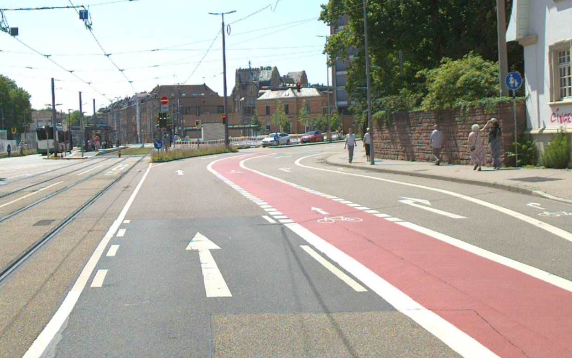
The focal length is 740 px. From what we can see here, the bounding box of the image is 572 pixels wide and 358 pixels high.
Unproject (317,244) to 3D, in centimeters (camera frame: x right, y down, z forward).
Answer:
(42, 86, 1028)

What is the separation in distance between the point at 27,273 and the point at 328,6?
52417 millimetres

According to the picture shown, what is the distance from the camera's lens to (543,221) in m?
12.9

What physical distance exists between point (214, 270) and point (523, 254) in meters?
3.92

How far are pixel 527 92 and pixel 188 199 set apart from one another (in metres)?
14.3

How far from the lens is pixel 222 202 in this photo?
17.2 m

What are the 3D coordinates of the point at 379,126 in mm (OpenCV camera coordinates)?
(5264, -2835, 41925)

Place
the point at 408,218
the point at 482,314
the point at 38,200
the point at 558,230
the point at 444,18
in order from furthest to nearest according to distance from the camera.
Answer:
1. the point at 444,18
2. the point at 38,200
3. the point at 408,218
4. the point at 558,230
5. the point at 482,314

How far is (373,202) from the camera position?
16.4 m

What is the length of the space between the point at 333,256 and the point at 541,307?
3053 mm

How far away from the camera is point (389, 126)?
3993 cm

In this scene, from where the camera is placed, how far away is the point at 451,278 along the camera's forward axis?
7946mm

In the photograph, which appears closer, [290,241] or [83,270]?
[83,270]

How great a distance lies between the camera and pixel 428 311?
21.2 feet

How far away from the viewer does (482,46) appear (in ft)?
112

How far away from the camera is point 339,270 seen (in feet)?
27.3

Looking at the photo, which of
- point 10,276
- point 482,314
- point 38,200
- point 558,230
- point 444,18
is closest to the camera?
point 482,314

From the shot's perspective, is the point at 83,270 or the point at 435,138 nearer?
the point at 83,270

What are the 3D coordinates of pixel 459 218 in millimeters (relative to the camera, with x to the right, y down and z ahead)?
(3037, 643, 13228)

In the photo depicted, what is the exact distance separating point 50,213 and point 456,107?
1969 centimetres

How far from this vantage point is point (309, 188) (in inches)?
854

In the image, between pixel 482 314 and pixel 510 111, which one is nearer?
pixel 482 314

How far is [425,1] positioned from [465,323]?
35396 millimetres
